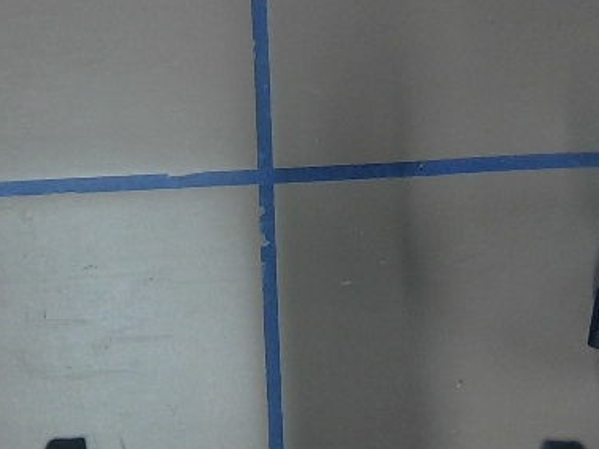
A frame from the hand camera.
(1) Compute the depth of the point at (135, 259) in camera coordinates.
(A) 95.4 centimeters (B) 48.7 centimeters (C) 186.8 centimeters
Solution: (B) 48.7 centimeters
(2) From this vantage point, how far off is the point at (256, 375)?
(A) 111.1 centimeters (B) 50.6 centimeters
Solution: (B) 50.6 centimeters
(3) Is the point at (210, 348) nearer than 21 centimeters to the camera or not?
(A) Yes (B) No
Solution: (B) No
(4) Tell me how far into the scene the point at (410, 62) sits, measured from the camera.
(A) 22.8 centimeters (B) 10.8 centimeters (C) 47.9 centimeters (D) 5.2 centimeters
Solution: (C) 47.9 centimeters
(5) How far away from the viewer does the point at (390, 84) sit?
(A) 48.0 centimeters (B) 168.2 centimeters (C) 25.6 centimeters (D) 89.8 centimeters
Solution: (A) 48.0 centimeters
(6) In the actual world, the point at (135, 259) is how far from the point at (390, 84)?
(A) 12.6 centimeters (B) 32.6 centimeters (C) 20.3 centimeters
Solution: (C) 20.3 centimeters
